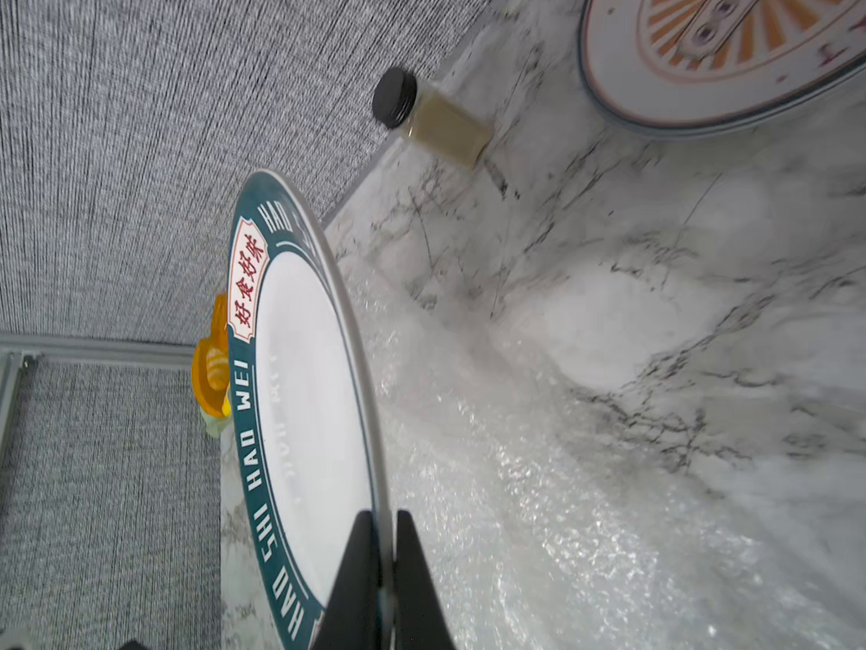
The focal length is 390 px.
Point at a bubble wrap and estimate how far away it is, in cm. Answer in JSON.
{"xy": [599, 568], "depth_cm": 24.4}
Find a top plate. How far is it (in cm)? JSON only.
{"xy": [699, 54], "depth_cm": 23.3}
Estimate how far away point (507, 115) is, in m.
0.350
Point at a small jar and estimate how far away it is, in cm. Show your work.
Pixel: (413, 109)
Edges: (376, 86), (482, 150)
Size in the image = sqrt((482 - 376)^2 + (150 - 86)^2) = 124 px
Physical size: about 10.9 cm
Depth = focal length * physical size / size in the image = 390 * 10.9 / 124 = 34.3 cm
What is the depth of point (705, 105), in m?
0.221
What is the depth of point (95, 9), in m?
0.373
